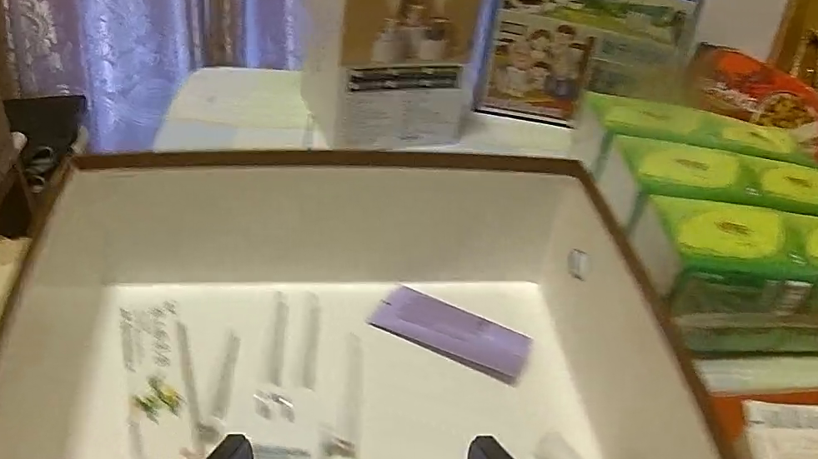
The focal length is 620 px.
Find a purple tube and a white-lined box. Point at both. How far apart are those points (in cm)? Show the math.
Purple tube: pixel (451, 335), depth: about 41.4 cm
White-lined box: pixel (622, 260), depth: about 35.1 cm
Offset across the image: about 10.8 cm
Depth offset = 41.4 - 35.1 = 6.3 cm
Total distance = sqrt(offset across the image^2 + depth offset^2) = sqrt(10.8^2 + 6.3^2) = 12.5 cm
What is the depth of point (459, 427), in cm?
38.6
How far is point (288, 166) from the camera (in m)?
0.38
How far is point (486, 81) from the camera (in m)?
0.65
